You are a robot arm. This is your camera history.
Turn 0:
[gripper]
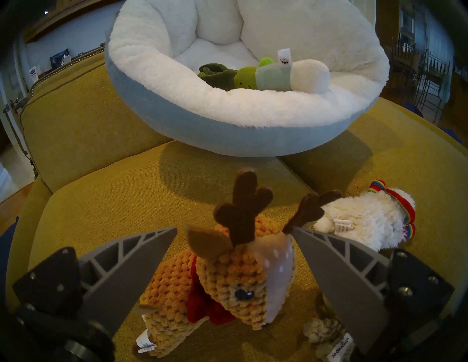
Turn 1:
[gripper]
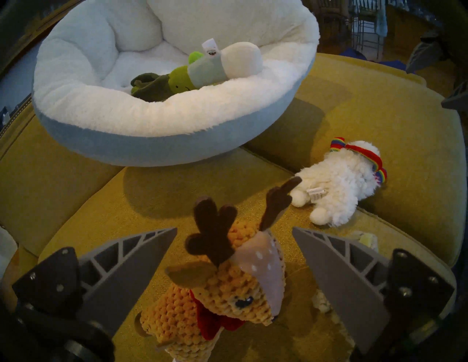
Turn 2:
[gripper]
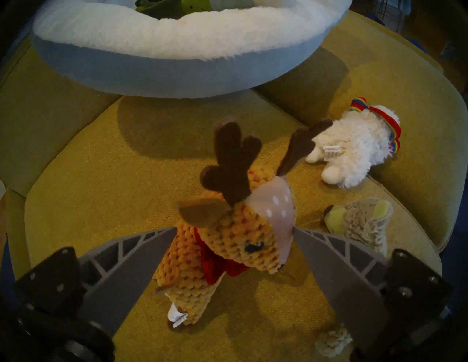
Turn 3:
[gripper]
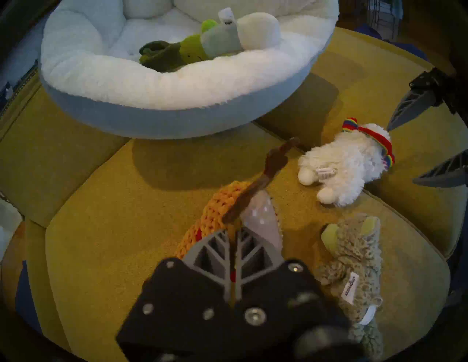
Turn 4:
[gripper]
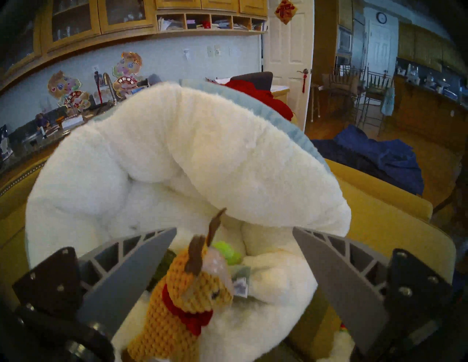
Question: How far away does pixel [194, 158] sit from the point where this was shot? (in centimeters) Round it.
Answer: 26

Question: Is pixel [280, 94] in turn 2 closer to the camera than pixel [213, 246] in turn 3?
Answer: No

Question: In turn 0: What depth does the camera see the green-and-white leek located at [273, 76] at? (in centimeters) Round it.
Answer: 26

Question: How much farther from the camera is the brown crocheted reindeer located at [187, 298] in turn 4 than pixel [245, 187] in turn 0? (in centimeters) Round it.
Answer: 7

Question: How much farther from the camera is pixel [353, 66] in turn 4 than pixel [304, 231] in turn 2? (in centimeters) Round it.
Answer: 299

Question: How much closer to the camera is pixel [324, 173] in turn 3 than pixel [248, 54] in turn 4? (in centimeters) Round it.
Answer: 192

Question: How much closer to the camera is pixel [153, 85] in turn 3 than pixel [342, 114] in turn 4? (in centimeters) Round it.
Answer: 303

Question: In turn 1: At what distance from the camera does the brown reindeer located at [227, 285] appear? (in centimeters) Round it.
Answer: 10

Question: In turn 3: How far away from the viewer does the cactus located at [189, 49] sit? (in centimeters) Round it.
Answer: 25

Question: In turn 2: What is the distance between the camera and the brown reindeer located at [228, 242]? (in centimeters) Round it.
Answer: 10

